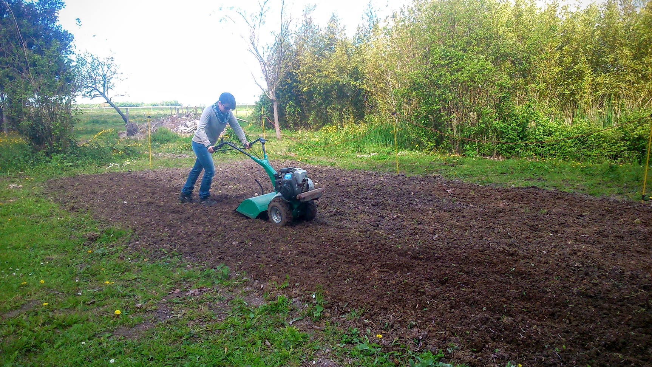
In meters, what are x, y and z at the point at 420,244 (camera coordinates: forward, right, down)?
(4.48, 1.05, 0.68)

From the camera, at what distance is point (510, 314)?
10.1ft

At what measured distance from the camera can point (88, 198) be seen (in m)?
7.23

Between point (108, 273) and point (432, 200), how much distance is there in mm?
4515

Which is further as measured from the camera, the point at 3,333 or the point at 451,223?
the point at 451,223

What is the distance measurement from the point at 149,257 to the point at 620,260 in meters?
4.91

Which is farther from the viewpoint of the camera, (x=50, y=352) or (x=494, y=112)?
(x=494, y=112)

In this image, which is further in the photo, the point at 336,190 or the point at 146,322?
the point at 336,190

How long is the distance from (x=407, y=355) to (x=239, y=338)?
1216mm

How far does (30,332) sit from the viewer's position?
10.0 ft

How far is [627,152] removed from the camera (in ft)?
27.7

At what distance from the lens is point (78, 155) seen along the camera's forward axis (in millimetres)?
11445

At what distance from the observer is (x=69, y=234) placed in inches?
209

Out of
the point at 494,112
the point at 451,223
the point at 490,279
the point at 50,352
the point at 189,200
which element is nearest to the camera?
the point at 50,352

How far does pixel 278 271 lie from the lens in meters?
4.09

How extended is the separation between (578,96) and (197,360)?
11.1 metres

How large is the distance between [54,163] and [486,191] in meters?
10.4

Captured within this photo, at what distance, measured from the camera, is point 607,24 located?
10.4m

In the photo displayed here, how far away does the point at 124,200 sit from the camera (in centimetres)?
704

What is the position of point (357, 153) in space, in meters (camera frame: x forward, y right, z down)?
(12.17, 0.94, -0.90)

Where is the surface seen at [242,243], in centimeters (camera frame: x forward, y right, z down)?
(485, -100, 73)

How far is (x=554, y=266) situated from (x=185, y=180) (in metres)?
7.31

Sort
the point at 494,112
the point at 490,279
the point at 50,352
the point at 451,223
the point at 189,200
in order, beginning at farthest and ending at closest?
the point at 494,112
the point at 189,200
the point at 451,223
the point at 490,279
the point at 50,352
